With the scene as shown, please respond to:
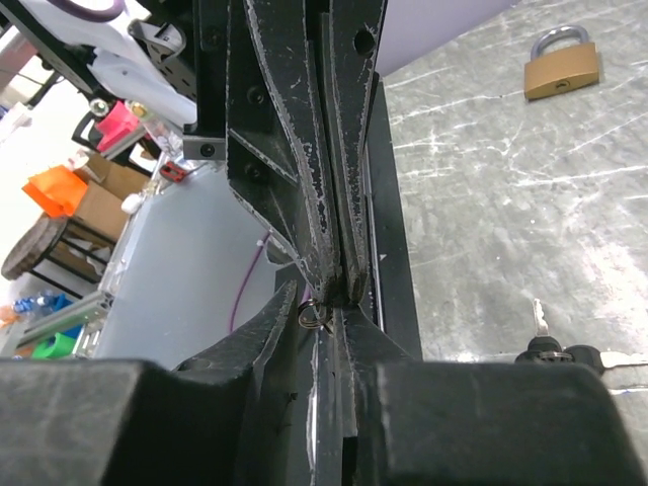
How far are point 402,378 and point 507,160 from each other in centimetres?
41.5

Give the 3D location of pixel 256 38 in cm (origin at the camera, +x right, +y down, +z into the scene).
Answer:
(-2.2, -6.0, 11.7)

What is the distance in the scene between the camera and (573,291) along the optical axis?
0.978 ft

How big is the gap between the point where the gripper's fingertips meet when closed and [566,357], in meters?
0.209

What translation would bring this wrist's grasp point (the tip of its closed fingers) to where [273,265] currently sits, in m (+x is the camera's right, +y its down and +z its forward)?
(-0.067, 0.013, 0.355)

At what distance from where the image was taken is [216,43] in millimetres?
141

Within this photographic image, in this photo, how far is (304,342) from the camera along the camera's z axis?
1.337 ft

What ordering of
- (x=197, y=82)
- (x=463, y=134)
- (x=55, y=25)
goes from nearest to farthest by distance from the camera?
(x=197, y=82) < (x=55, y=25) < (x=463, y=134)

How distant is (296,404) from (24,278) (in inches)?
87.27

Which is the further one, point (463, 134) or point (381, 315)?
point (463, 134)

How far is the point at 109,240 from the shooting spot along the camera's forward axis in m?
2.123

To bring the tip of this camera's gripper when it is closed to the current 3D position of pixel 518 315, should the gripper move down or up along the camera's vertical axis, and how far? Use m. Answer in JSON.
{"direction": "down", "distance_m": 0.040}

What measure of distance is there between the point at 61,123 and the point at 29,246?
0.896 metres

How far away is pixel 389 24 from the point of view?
59.0cm

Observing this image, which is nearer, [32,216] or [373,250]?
[373,250]

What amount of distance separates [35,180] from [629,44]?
94.01 inches

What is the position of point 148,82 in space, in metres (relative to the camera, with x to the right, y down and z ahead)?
(-0.186, -0.161, 0.401)

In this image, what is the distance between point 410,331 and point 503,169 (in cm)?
18.7

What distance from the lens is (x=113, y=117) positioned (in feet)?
3.959

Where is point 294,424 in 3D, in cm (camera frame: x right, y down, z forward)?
(-3.4, 16.8, 36.1)

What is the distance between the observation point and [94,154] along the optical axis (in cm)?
216.8

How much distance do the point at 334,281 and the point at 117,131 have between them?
133.1 centimetres

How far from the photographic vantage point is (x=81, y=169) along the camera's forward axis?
2141 millimetres

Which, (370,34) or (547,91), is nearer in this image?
(370,34)

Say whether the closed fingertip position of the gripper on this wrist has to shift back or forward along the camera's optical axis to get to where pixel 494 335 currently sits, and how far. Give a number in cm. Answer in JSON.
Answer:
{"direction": "forward", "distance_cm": 16.3}

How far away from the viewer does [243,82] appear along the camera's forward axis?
0.142m

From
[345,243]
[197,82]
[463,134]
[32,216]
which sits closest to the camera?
[345,243]
